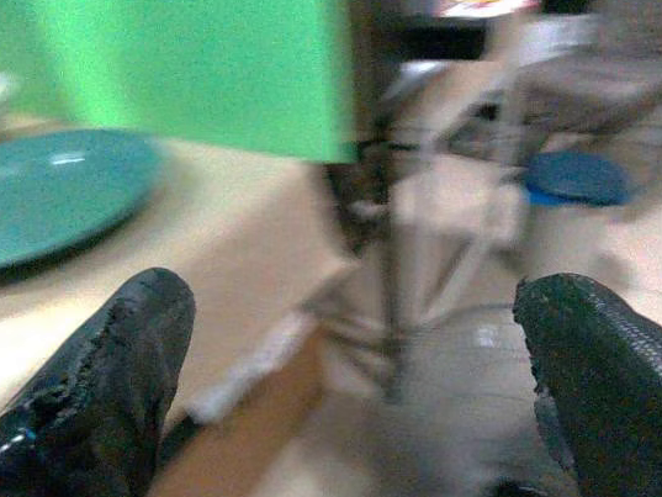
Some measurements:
1. Is pixel (128,220) nearer the camera than pixel (5,385) is? Yes or no?
no
2. How far back from the lens is pixel (544,285)?
8.9 centimeters
3. Is the distance from the camera to pixel (563,374) smaller than the distance from the camera to pixel (306,230)? Yes or no?
yes
4. From the camera's point of view, which is nearer: pixel (577,222) or pixel (99,268)?
pixel (99,268)
5. If you stretched a string from pixel (544,285) straight to pixel (563,374), how long would it be?
1.6 centimeters
6. How far is pixel (128,220) away from pixel (99,268)?
6.7 centimeters
7. What's the straight distance from pixel (306,230) over to pixel (5,385)?
26.1 centimeters
